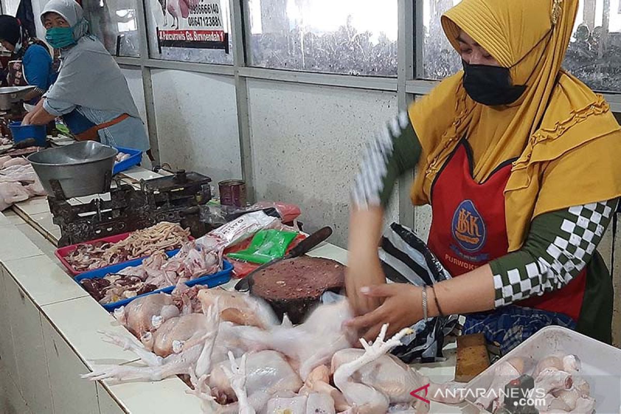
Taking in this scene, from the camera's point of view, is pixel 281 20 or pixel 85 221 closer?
pixel 85 221

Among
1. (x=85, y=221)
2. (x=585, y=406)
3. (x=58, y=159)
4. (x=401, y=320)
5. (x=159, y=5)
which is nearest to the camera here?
(x=585, y=406)

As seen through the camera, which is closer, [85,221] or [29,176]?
[85,221]

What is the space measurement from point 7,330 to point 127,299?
0.79 meters

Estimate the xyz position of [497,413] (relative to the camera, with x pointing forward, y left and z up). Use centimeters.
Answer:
(121, -35, -39)

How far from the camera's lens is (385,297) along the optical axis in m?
1.46

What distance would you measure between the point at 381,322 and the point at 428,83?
1.77 metres

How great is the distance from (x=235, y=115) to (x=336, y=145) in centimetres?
124

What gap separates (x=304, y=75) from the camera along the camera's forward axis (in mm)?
3830

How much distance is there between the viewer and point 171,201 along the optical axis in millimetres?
2730

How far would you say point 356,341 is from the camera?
1.47m

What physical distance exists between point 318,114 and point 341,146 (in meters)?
0.28

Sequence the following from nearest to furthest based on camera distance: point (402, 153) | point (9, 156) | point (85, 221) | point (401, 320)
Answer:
point (401, 320), point (402, 153), point (85, 221), point (9, 156)

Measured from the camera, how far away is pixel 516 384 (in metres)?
1.18

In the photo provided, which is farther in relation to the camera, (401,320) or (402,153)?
(402,153)

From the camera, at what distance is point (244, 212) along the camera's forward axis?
2.71m

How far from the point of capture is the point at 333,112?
3723mm

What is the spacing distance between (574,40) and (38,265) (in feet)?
6.98

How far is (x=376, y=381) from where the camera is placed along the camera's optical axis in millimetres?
1337

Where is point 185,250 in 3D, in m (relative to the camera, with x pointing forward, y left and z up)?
(2.27, 0.44, -0.15)

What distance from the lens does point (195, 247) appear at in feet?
7.61

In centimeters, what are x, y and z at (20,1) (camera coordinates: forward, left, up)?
(861, 388, 275)

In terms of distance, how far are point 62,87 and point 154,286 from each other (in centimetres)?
263
